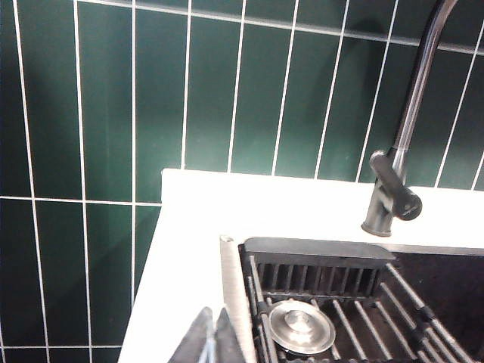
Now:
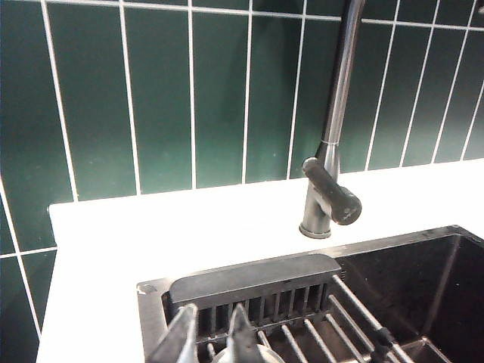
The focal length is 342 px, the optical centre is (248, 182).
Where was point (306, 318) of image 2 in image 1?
[357, 300]
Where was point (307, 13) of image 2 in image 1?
[391, 37]
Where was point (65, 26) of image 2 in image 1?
[201, 35]
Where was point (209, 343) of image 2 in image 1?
[269, 297]
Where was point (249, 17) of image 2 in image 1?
[340, 39]
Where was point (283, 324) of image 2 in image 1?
[335, 299]
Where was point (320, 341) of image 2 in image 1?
[366, 318]
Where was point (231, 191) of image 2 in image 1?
[303, 183]
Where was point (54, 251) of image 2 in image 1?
[159, 207]
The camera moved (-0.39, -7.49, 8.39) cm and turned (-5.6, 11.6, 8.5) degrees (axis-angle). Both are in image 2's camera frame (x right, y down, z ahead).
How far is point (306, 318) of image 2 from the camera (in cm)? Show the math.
In image 1: (357, 300)
Lens distortion: small
Without the rotation = (357, 300) rotated by (5.6, -11.6, -8.5) degrees = (295, 248)
Disparity in y = 248 − 318 = -70 px
Pixels from centre = 248 − 182 = 66 px
Depth = (focal length × move down − pixels from centre × move ahead) ÷ disparity = (342 × (-7.49) − 66 × 8.39) ÷ (-70) = (-2561.58 − 553.74) ÷ (-70) = -3115.32 ÷ (-70) = 44.5 cm
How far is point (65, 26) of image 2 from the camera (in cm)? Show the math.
In image 1: (201, 35)
Lens distortion: small
Without the rotation = (201, 35) rotated by (5.6, -11.6, -8.5) degrees = (96, -2)
Disparity in x = 96 − 65 = 31 px
Pixels from centre = 96 − 248 = -152 px
Depth = (focal length × move right − pixels from centre × move ahead) ÷ disparity = (342 × (-0.39) − (-152) × 8.39) ÷ 31 = (-133.38 − (-1275.28)) ÷ 31 = 1141.9 ÷ 31 = 36.8 cm
